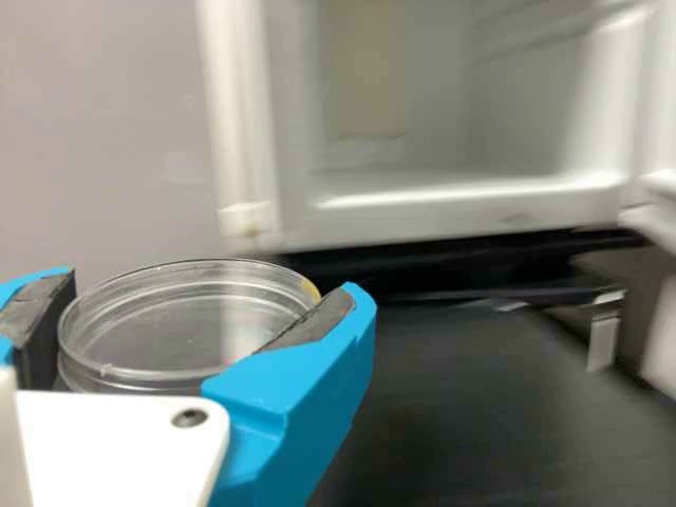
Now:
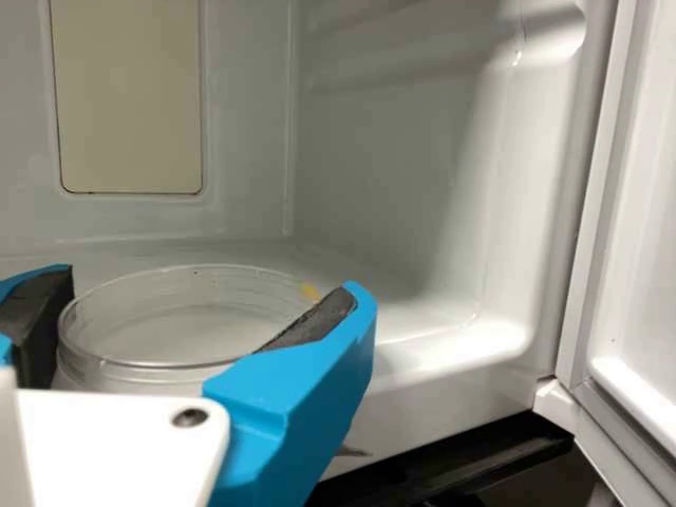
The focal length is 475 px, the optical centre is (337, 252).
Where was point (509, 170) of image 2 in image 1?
[604, 88]
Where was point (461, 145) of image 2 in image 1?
[577, 78]
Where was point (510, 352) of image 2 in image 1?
[603, 186]
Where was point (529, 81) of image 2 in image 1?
[614, 37]
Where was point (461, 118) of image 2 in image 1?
[577, 63]
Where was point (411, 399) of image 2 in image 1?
[544, 201]
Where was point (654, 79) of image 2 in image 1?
[669, 31]
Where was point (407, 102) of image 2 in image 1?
[544, 58]
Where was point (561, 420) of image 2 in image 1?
[634, 223]
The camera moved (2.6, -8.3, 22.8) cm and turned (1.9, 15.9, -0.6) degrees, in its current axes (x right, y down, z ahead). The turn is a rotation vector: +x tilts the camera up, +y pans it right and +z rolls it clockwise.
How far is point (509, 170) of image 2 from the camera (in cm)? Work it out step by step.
Same point in image 1: (604, 88)
Lens distortion: small
Corrected for the turn = (604, 88) rotated by (-1.9, -15.9, 0.6) degrees = (450, 123)
Shift in x = 450 - 509 = -59 px
Pixels from centre = 450 - 337 = 113 px
Depth = (focal length * move right - pixels from centre * move ahead) / shift = (475 * 2.6 - 113 * 22.8) / (-59) = (1235 - 2576.4) / (-59) = -1341.4 / (-59) = 22.7 cm
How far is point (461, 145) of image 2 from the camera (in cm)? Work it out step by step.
Same point in image 1: (577, 78)
Lens distortion: small
Corrected for the turn = (577, 78) rotated by (-1.9, -15.9, 0.6) degrees = (428, 112)
Shift in x = 428 - 461 = -33 px
Pixels from centre = 428 - 337 = 91 px
Depth = (focal length * move right - pixels from centre * move ahead) / shift = (475 * 2.6 - 91 * 22.8) / (-33) = (1235 - 2074.8) / (-33) = -839.8 / (-33) = 25.4 cm
